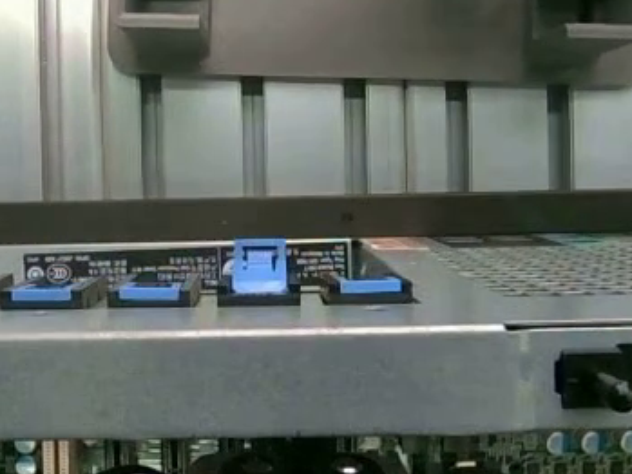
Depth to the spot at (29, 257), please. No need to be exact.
0.26 meters
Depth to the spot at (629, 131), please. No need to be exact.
0.29 meters
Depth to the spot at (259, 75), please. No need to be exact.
0.27 meters
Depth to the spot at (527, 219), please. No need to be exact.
0.27 meters
